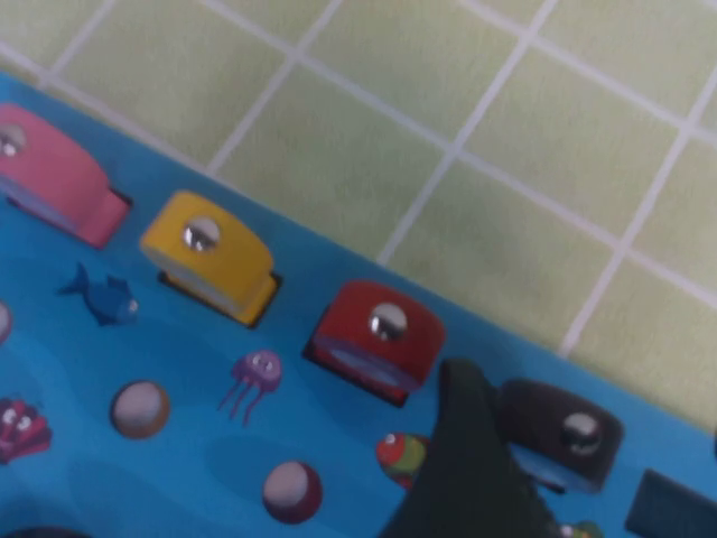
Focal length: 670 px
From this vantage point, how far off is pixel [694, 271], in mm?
Its depth is about 165mm.
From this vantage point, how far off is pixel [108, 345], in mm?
Its depth is about 147mm.
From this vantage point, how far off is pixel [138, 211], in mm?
Its depth is about 155mm.
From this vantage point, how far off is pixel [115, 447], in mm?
Its depth is about 141mm.
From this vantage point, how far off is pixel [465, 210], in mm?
Its depth is about 166mm.
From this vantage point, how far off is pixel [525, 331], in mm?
Its depth is about 158mm.
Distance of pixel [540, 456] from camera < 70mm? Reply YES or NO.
NO
